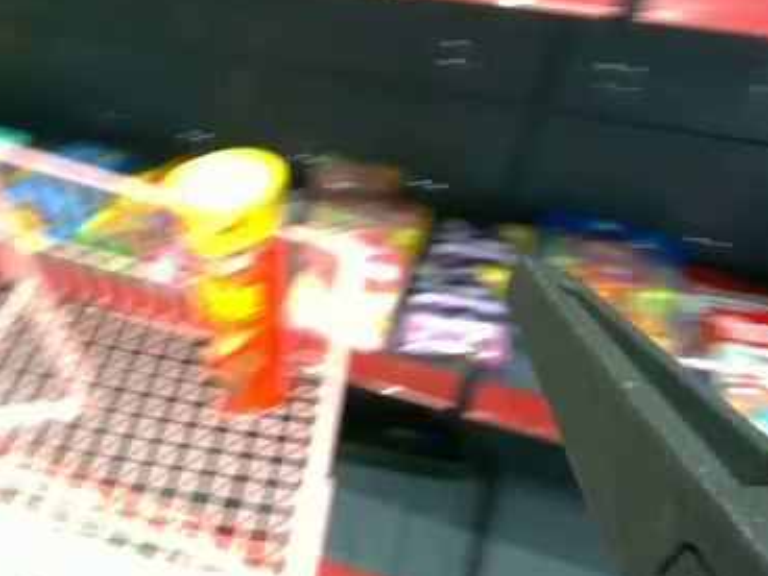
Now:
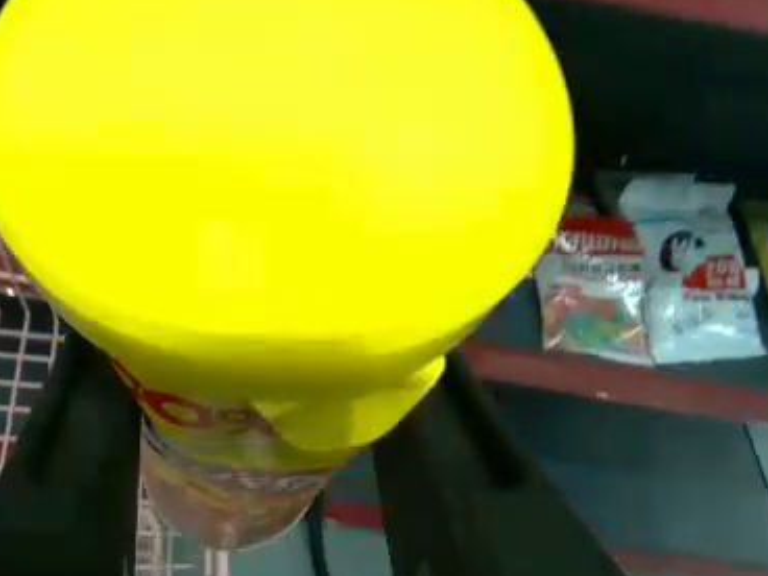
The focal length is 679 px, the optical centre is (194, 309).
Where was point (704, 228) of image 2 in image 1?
out of view
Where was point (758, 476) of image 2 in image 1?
out of view
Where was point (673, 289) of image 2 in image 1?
out of view
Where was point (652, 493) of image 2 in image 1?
out of view
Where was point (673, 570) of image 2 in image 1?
out of view
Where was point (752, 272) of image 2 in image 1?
out of view
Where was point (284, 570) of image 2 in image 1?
out of view
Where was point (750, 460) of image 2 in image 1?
out of view
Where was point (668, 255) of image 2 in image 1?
out of view
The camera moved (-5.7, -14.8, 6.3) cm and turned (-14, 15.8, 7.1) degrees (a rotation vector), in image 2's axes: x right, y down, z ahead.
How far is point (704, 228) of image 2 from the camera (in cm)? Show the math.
Same point in image 1: out of view, so can't triangulate
Depth ≈ 78.5 cm
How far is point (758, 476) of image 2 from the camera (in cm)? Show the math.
Same point in image 1: out of view, so can't triangulate
Depth ≈ 115.8 cm
